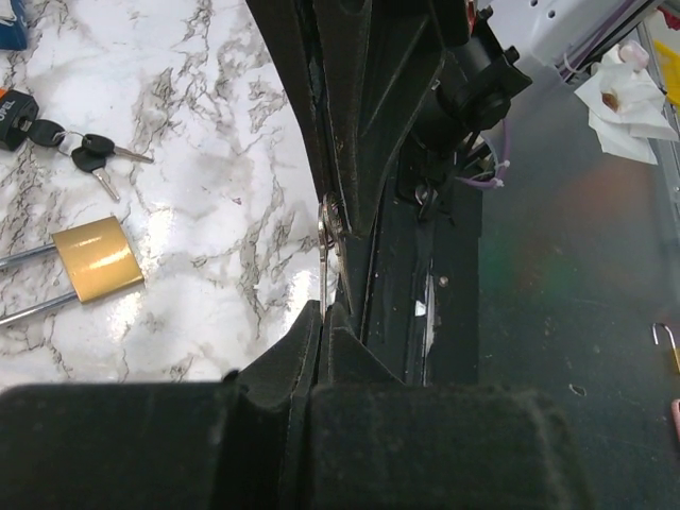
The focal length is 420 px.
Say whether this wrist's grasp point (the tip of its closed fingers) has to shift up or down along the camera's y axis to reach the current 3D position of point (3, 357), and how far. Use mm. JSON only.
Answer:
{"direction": "down", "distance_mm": 46}

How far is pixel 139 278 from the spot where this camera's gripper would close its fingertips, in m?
0.22

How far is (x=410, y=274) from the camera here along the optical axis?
0.42 meters

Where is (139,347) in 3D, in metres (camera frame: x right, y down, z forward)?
(-0.151, 0.065, 0.307)

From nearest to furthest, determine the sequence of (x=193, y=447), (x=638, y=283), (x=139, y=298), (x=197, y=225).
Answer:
(x=193, y=447), (x=139, y=298), (x=197, y=225), (x=638, y=283)

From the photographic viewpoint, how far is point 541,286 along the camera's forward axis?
1.604ft

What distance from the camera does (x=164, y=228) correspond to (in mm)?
345

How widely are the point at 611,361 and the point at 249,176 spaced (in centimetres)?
46.4

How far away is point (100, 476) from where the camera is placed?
1.17 inches

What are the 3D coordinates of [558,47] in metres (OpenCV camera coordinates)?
(0.189, -0.186, 0.360)

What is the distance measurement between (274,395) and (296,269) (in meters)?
0.31

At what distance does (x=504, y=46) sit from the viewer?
0.37 meters

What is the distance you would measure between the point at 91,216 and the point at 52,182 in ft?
0.13

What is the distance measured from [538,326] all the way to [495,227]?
12.3 centimetres

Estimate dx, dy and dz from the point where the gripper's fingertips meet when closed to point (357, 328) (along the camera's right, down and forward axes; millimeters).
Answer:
(20, 45, 236)

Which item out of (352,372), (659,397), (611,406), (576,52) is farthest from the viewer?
(576,52)

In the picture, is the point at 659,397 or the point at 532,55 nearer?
the point at 532,55

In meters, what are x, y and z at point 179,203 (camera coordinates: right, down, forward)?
(-0.142, -0.049, 0.358)

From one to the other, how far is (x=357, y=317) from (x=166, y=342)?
0.544 ft

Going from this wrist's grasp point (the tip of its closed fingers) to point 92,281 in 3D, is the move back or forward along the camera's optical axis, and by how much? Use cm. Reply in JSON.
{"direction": "forward", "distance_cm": 14.8}

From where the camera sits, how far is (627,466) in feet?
1.45

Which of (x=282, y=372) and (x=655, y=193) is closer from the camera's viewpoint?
(x=282, y=372)

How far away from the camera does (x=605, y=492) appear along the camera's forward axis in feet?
1.38

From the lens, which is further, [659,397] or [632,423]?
[659,397]

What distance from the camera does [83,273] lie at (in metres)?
0.29

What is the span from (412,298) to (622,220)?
1.302ft

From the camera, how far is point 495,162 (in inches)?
20.96
